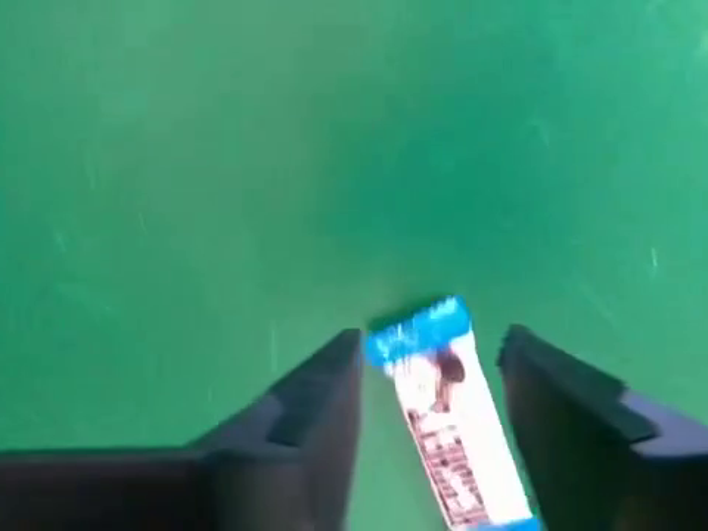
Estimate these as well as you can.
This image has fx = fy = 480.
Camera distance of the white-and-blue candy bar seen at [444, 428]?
Approx. 16.0cm
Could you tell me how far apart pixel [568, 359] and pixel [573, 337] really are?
Approx. 7.5cm
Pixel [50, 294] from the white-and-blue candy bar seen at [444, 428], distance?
Approx. 13.7cm
